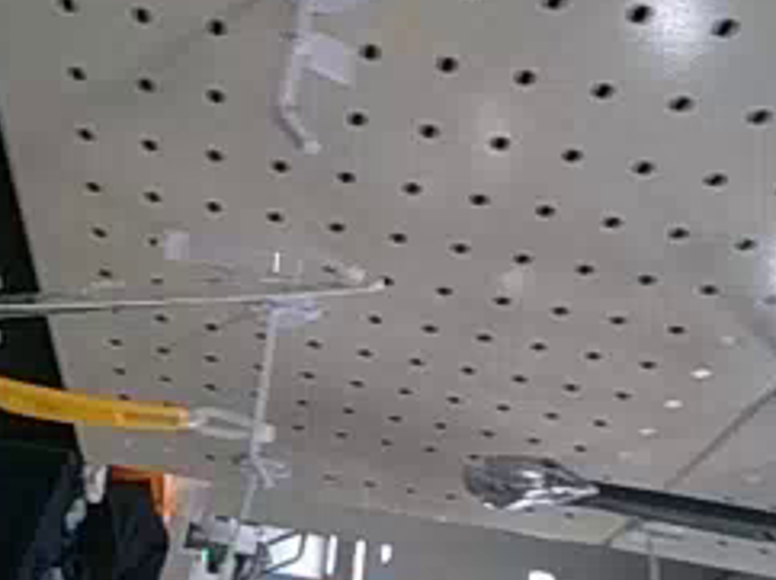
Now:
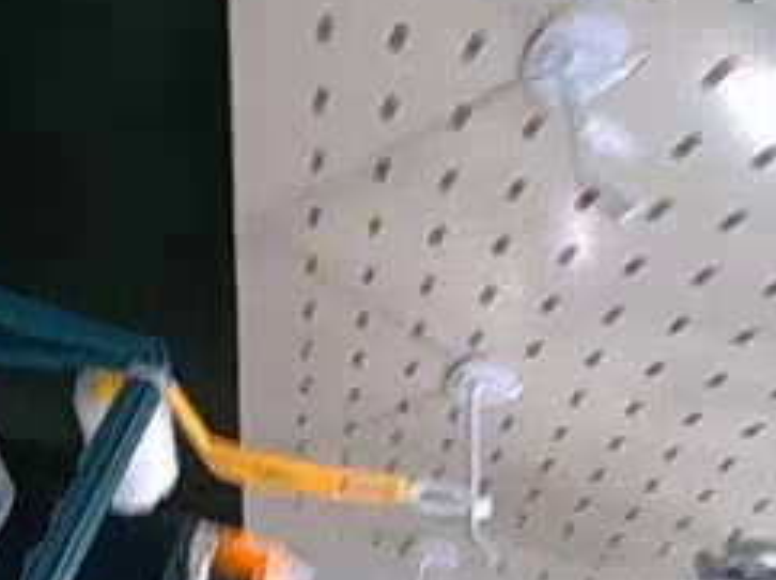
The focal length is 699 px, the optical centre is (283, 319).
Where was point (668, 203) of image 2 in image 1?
[437, 125]
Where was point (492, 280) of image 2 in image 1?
[276, 202]
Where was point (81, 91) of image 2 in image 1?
out of view
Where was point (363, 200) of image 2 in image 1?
[133, 117]
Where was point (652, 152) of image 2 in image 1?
[416, 68]
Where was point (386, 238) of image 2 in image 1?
[163, 158]
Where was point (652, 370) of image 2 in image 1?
[441, 291]
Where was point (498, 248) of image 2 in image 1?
[277, 169]
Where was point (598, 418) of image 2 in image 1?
[396, 339]
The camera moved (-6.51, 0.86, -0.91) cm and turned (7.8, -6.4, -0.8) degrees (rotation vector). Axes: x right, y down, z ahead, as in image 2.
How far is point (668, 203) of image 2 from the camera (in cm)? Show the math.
Match in image 1: (437, 125)
Lens distortion: small
Without the rotation = (437, 125) rotated by (-7.8, 6.4, 0.8) degrees = (518, 223)
Shift in x = 518 - 668 = -150 px
Pixels from centre = 518 - 283 = 235 px
Depth = (focal length * move right - pixels from centre * move ahead) / shift = (699 * (-6.51) - 235 * (-0.91)) / (-150) = (-4550.49 - (-213.85)) / (-150) = -4336.64 / (-150) = 28.9 cm
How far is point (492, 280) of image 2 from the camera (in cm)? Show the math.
Match in image 1: (276, 202)
Lens distortion: small
Without the rotation = (276, 202) rotated by (-7.8, 6.4, 0.8) degrees = (355, 298)
Shift in x = 355 - 492 = -137 px
Pixels from centre = 355 - 283 = 72 px
Depth = (focal length * move right - pixels from centre * move ahead) / shift = (699 * (-6.51) - 72 * (-0.91)) / (-137) = (-4550.49 - (-65.52)) / (-137) = -4484.97 / (-137) = 32.7 cm
